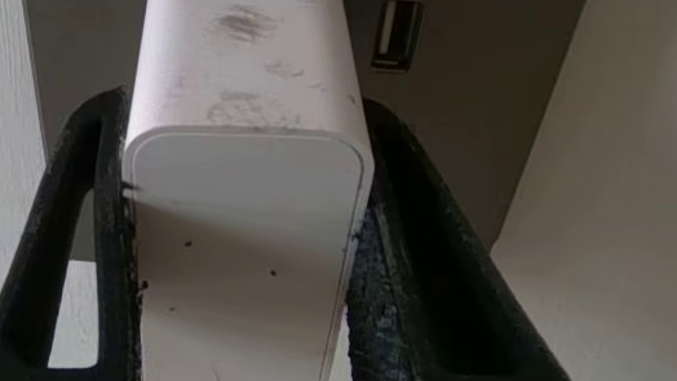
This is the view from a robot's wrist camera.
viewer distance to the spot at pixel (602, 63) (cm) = 15.3
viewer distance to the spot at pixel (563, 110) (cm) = 16.0
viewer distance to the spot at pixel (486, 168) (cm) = 15.9
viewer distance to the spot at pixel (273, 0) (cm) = 11.5
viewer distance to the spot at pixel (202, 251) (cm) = 10.9
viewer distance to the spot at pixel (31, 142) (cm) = 16.5
